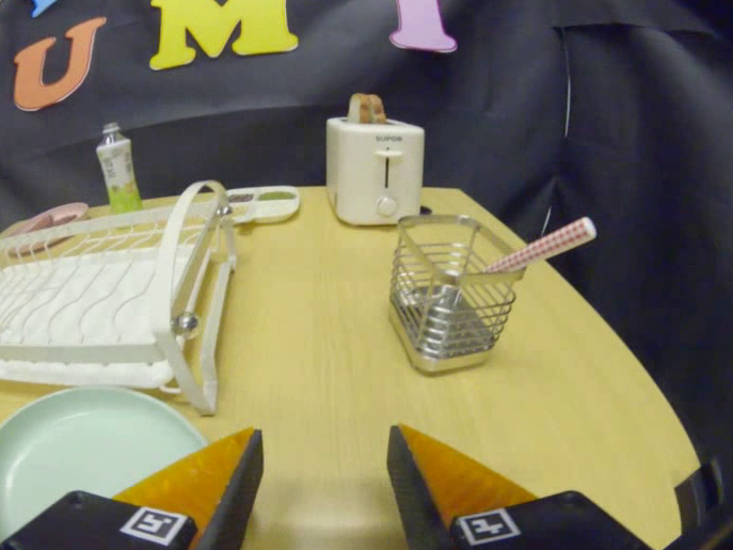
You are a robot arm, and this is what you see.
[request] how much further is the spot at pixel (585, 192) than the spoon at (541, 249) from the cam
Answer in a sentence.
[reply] Subtracting the depth of the spoon at (541, 249) from that of the spot at pixel (585, 192) gives 534 mm.
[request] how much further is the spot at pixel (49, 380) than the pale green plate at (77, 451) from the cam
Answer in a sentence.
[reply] Subtracting the depth of the pale green plate at (77, 451) from that of the spot at pixel (49, 380) gives 34 mm.
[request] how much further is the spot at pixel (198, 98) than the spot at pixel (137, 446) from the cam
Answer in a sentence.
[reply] Subtracting the depth of the spot at pixel (137, 446) from that of the spot at pixel (198, 98) gives 453 mm.
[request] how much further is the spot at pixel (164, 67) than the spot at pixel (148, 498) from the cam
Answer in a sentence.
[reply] Subtracting the depth of the spot at pixel (148, 498) from that of the spot at pixel (164, 67) gives 478 mm.
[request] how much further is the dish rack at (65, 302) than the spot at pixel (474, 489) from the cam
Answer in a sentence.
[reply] Subtracting the depth of the spot at pixel (474, 489) from that of the dish rack at (65, 302) gives 202 mm.
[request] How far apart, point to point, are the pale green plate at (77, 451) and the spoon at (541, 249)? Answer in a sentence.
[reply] The spoon at (541, 249) lies at a distance from the pale green plate at (77, 451) of about 342 mm.
